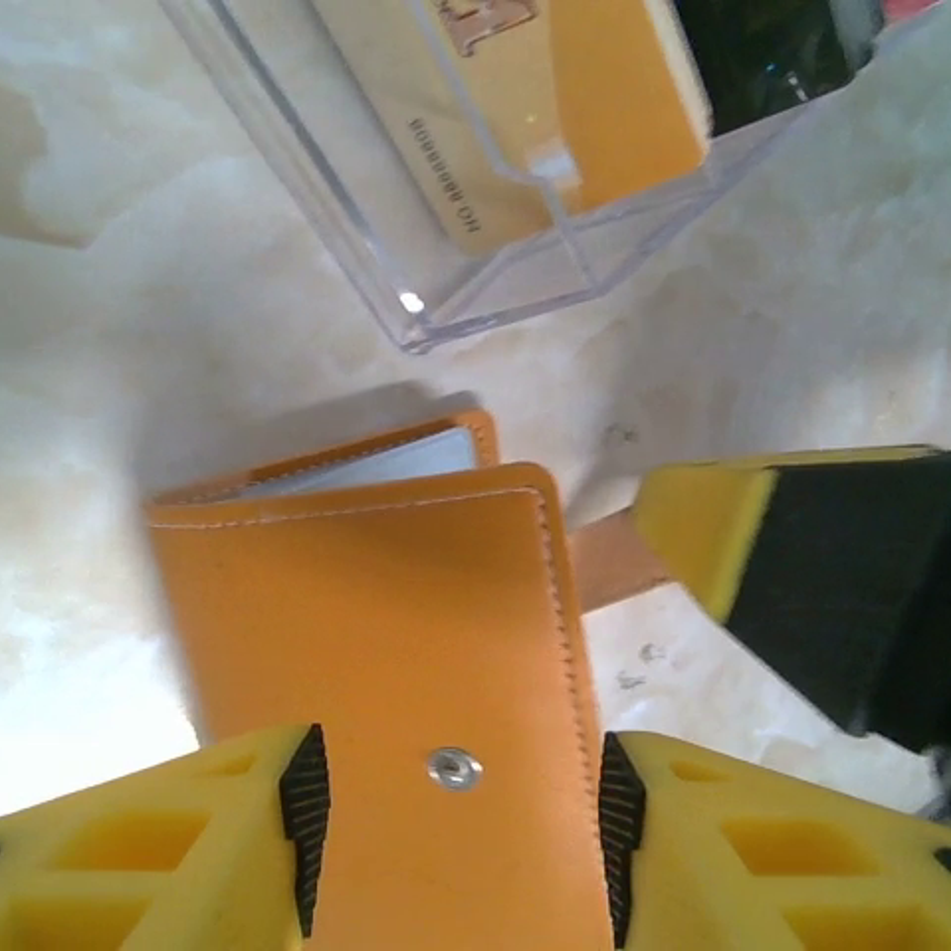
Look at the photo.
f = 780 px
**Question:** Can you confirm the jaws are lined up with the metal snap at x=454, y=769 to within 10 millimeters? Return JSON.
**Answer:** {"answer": false}

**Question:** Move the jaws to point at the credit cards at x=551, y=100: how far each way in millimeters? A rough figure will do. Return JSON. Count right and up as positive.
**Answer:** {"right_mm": 15, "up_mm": 72}

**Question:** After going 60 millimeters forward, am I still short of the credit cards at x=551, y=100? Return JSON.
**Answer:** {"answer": true}

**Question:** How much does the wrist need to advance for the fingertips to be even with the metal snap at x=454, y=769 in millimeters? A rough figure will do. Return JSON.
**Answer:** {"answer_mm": 26}

